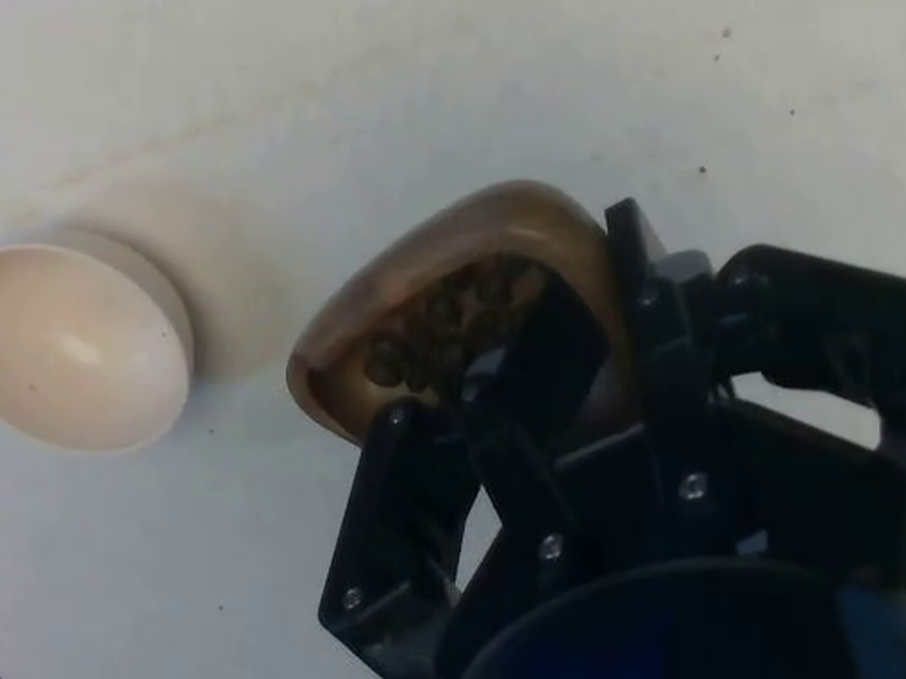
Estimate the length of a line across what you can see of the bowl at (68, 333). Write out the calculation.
Actual size ≈ 11.3 cm
Edge pixels: (67, 231), (67, 447)
Size in the image = 447 - 231 = 216 px
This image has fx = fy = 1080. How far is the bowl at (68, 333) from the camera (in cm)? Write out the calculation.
Distance from the camera = focal length × actual size / size in the image = 1080 × 11.3 / 216 = 56.5 cm
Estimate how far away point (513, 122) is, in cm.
48.7
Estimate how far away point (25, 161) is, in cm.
52.3
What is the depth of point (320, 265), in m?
0.540
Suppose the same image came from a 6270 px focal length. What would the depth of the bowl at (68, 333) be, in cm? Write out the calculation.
Distance from the camera = focal length × actual size / size in the image = 6270 × 11.3 / 216 = 328.0 cm
